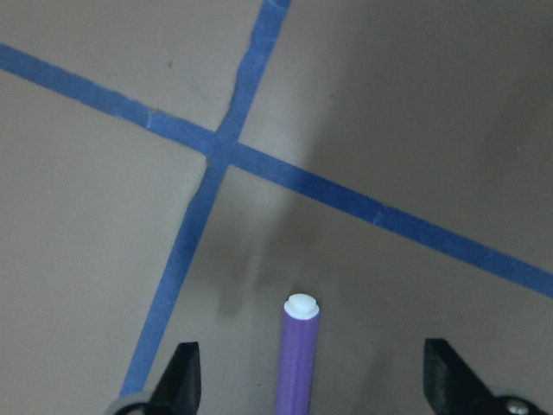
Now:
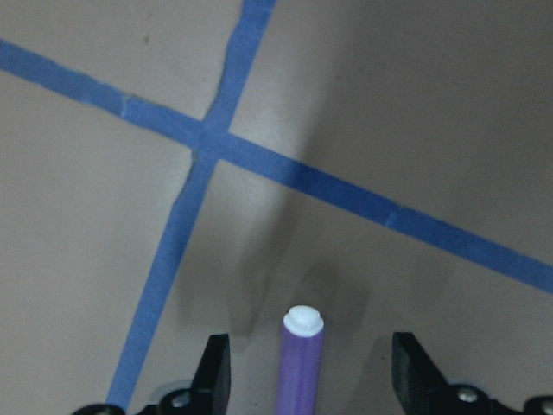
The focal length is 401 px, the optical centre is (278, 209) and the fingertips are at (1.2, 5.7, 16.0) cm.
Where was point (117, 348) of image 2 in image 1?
[135, 332]
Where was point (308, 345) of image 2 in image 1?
[306, 327]
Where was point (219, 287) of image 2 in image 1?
[227, 277]
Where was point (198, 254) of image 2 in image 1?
[209, 247]
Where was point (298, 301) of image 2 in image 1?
[297, 289]
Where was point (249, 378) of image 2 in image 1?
[252, 359]
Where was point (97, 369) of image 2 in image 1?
[117, 351]
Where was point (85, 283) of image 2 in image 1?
[109, 273]
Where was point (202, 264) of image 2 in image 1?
[213, 257]
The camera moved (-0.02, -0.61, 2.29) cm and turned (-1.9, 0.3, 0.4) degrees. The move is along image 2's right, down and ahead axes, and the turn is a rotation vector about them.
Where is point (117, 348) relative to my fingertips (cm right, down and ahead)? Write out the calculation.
Match in image 1: (135, 332)
Lens distortion: small
Corrected for the turn = (135, 332) rotated by (1.9, -0.3, -0.4) degrees = (135, 319)
Disparity in y = 319 - 348 = -29 px
Pixels from centre = 319 - 209 = 110 px
Depth = (focal length * move down - pixels from centre * move ahead) / disparity = (401 * (-0.61) - 110 * 2.29) / (-29) = (-244.61 - 251.9) / (-29) = -496.51 / (-29) = 17.1 cm
Right of the camera = (x - centre x) * depth / focal length = (117 - 278) * 17.1 / 401 = -6.9 cm
Down from the camera = (y - centre y) * depth / focal length = (348 - 209) * 17.1 / 401 = 5.9 cm
From the fingertips = (right, down, depth) - fingertips = (-6.9, 5.9, 17.1) - (1.2, 5.7, 16.0) = (-8.1, 0.2, 1.1) cm
If I closed now, would that point be between the fingertips? no
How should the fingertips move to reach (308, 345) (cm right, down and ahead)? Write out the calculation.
Match in image 1: (306, 327)
Lens distortion: small
Corrected for the turn = (306, 327) rotated by (1.9, -0.3, -0.4) degrees = (304, 312)
Disparity in y = 312 - 345 = -33 px
Pixels from centre = 312 - 209 = 103 px
Depth = (focal length * move down - pixels from centre * move ahead) / disparity = (401 * (-0.61) - 103 * 2.29) / (-33) = (-244.61 - 235.87) / (-33) = -480.48 / (-33) = 14.6 cm
Right of the camera = (x - centre x) * depth / focal length = (308 - 278) * 14.6 / 401 = 1.1 cm
Down from the camera = (y - centre y) * depth / focal length = (345 - 209) * 14.6 / 401 = 5.0 cm
From the fingertips = (right, down, depth) - fingertips = (1.1, 5.0, 14.6) - (1.2, 5.7, 16.0) = (-0.1, -0.7, -1.4) cm
If I closed now, would that point be between the fingertips? yes
